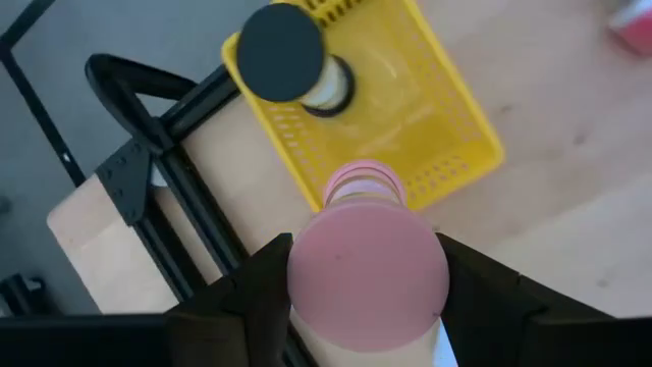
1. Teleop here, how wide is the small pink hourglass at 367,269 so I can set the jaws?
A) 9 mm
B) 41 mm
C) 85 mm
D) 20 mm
B
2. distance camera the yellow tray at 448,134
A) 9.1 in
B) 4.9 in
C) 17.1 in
A
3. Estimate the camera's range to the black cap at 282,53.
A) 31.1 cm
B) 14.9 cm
B
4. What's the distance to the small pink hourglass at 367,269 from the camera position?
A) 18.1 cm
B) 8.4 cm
B
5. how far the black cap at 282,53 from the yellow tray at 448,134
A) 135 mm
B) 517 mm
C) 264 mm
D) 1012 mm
A
